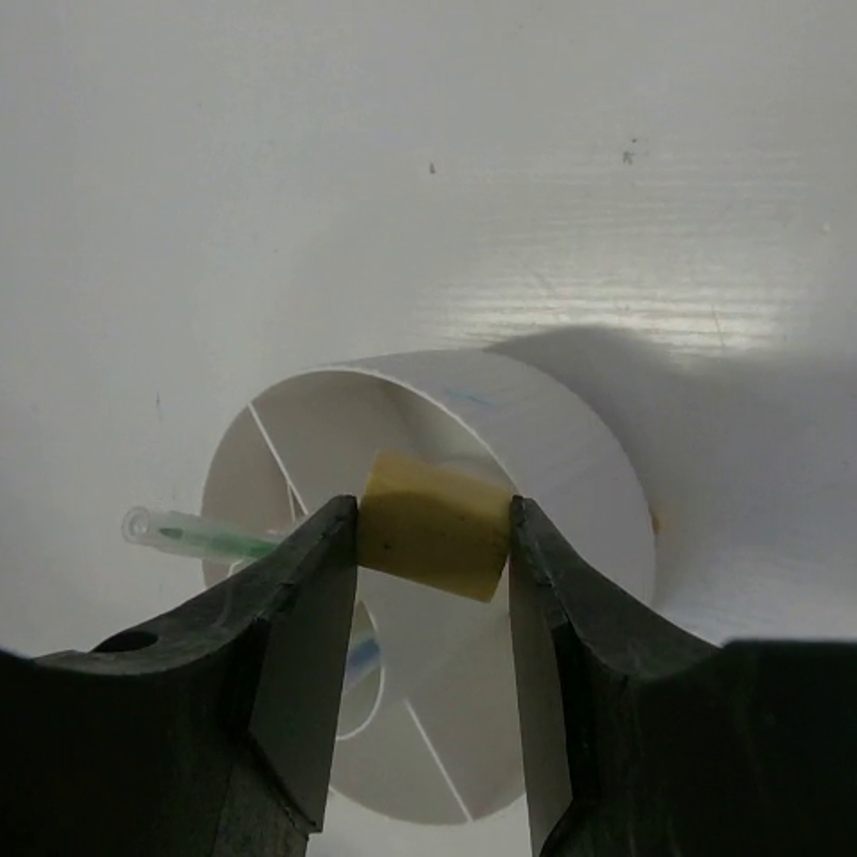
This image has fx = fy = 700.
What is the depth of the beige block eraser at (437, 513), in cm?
14.2
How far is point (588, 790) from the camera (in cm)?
6.1
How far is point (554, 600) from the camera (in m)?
0.089
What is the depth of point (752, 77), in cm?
21.6
